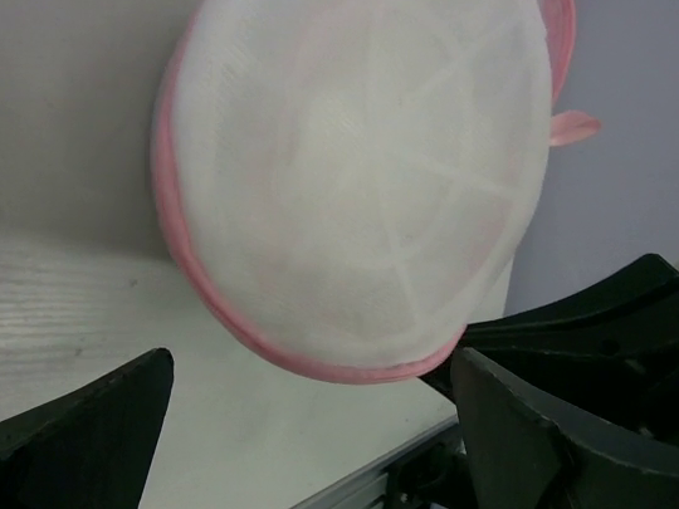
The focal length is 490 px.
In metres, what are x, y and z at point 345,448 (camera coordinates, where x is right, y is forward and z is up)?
(0.005, 0.403, -0.162)

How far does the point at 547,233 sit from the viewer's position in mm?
783

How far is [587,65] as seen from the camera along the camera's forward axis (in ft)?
2.528

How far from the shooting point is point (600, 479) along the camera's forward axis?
0.218 ft

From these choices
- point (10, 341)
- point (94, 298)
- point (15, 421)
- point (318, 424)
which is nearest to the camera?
point (15, 421)

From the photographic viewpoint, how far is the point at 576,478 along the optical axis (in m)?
0.073

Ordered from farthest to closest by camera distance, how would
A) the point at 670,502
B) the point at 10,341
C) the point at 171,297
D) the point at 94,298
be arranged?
the point at 171,297 → the point at 94,298 → the point at 10,341 → the point at 670,502

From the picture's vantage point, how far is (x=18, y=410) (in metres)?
0.184

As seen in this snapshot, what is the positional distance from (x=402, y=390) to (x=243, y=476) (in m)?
0.222

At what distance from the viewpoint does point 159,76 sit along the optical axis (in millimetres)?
214

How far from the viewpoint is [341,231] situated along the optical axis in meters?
0.145

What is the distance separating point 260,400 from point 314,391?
2.30 inches

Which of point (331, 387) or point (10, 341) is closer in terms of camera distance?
point (10, 341)

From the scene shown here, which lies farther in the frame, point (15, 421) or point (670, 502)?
point (15, 421)

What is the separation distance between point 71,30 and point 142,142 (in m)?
0.047

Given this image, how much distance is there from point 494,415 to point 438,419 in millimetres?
506

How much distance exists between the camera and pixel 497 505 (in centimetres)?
10.7

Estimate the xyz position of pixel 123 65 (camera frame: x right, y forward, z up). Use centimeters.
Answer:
(-8.7, 20.0, 7.6)

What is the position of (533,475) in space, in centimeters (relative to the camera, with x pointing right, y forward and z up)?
(3.6, 8.8, -4.1)

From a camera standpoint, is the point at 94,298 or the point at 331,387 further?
the point at 331,387

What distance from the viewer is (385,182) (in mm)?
154

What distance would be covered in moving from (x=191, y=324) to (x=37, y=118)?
0.116 meters

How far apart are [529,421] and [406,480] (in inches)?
18.06
